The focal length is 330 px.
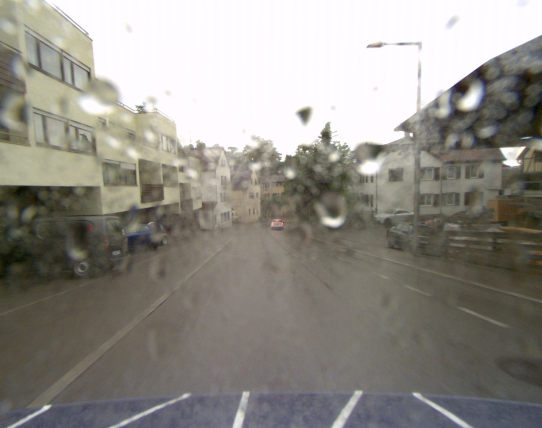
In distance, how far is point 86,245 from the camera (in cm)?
914

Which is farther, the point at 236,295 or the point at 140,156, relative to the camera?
the point at 140,156

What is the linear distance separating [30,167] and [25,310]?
6299mm

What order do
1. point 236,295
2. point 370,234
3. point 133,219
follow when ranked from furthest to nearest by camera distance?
point 370,234 → point 133,219 → point 236,295

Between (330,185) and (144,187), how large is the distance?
2782 centimetres

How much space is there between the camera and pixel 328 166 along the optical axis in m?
38.9

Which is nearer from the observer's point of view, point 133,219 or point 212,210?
point 133,219

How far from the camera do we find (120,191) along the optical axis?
55.1 feet

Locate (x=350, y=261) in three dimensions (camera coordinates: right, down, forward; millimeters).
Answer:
(3153, 1941, 13715)

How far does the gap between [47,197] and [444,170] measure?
110ft

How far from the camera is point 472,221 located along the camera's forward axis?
17039 millimetres

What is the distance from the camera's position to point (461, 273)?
10.0m

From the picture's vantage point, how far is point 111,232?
972cm

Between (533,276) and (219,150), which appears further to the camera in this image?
(219,150)

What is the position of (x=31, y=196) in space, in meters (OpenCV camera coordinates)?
(-10.35, -0.76, 13.59)

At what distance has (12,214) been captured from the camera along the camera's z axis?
41.2 feet

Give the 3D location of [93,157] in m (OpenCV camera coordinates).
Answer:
(-8.02, -2.54, 14.49)

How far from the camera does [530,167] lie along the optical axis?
29679 millimetres

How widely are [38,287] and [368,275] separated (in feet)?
31.3

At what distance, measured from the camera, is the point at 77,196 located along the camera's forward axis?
1486cm

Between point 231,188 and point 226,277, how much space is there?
43.2 meters

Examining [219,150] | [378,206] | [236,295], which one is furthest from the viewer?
[219,150]

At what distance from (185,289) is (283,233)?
28.6m
